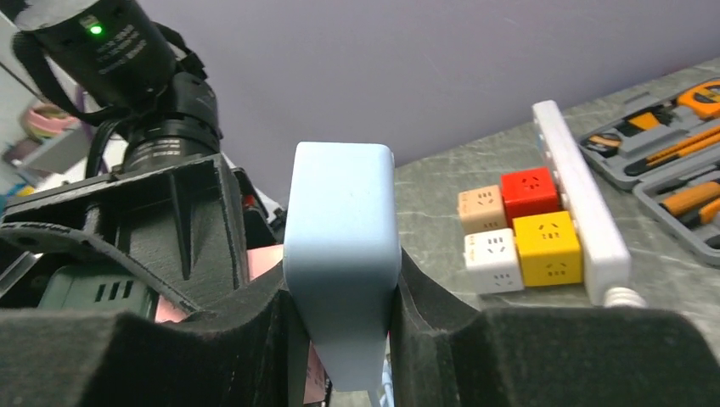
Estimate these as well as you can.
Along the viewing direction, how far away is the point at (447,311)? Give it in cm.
7.7 centimeters
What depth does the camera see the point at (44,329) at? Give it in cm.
3.3 centimeters
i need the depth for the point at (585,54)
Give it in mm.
599 millimeters
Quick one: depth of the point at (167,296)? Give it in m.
0.146 meters
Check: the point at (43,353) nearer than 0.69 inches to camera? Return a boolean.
false
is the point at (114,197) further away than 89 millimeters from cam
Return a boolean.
true
